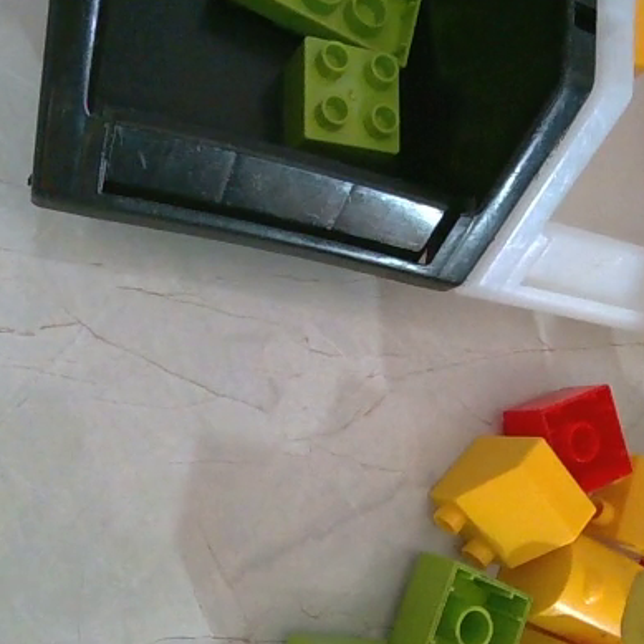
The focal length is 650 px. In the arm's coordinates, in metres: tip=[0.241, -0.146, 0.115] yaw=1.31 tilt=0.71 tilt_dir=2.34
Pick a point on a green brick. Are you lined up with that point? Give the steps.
Green brick: pixel (461, 619)
Where the gripper would land if it went straight down: (153, 532)
Gap right in the picture ≈ 0.086 m
Gap up in the picture ≈ -0.028 m
Picture right, in the arm's axes = (cos(yaw), sin(yaw)) = (cos(1.31), sin(1.31)) = (0.258, 0.966)
Picture up, in the arm's axes = (-sin(yaw), cos(yaw)) = (-0.966, 0.258)
Move = gap right * picture right + gap up * picture up = 0.086 * (0.258, 0.966) + (-0.028) * (-0.966, 0.258) = (0.049, 0.076) m
New position = tip + move = (0.241, -0.146) + (0.049, 0.076) = (0.290, -0.070) m
Distance to move = sqrt(0.049^2 + 0.076^2) = 0.090 m
Lined up (within 0.02 m)? 0.090 >= 0.02, so no
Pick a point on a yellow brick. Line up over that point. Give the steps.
Yellow brick: pixel (509, 495)
Where the gripper would land if it went straight down: (153, 532)
Gap right in the picture ≈ 0.101 m
Gap up in the picture ≈ 0.008 m
Picture right, in the arm's axes = (cos(yaw), sin(yaw)) = (cos(1.31), sin(1.31)) = (0.258, 0.966)
Picture up, in the arm's axes = (-sin(yaw), cos(yaw)) = (-0.966, 0.258)
Move = gap right * picture right + gap up * picture up = 0.101 * (0.258, 0.966) + 0.008 * (-0.966, 0.258) = (0.018, 0.100) m
New position = tip + move = (0.241, -0.146) + (0.018, 0.100) = (0.259, -0.046) m
Distance to move = sqrt(0.018^2 + 0.100^2) = 0.102 m
Lined up already (within 0.02 m)? 0.102 >= 0.02, so no
